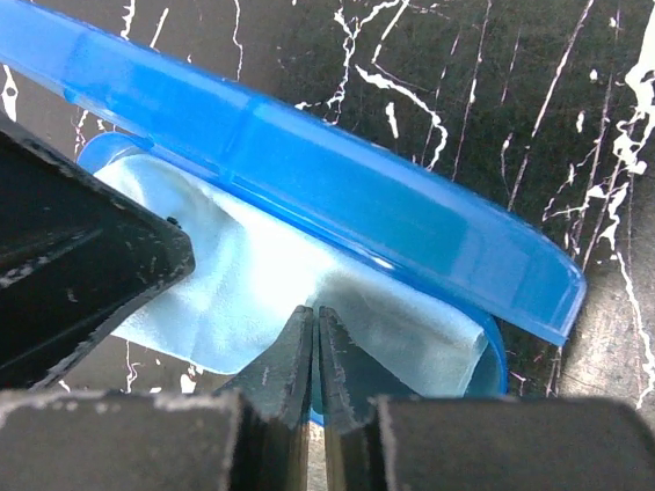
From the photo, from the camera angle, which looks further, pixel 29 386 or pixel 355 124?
pixel 355 124

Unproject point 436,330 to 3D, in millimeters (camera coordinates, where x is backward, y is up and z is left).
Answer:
(-127, -24, -31)

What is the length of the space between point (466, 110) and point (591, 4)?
1.57 inches

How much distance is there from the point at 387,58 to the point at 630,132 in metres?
0.07

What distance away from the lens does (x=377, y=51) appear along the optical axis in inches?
5.71

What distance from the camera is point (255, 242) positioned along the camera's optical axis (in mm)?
143

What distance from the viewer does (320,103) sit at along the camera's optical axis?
15.3cm

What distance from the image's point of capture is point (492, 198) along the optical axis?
133 millimetres

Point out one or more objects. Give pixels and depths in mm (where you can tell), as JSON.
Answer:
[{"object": "case", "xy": [292, 154]}, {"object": "light blue cloth", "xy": [234, 270], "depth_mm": 145}]

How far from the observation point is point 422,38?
0.458ft

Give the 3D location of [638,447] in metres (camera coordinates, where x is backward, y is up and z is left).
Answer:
(-0.032, -0.014, -0.022)

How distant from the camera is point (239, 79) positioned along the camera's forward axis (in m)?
0.17

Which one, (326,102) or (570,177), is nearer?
(570,177)

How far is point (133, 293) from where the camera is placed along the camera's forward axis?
0.378 feet

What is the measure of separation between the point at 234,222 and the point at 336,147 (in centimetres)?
7.1

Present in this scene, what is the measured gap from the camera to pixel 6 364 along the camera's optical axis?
85 millimetres

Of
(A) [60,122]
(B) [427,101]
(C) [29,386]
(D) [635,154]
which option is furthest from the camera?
(A) [60,122]
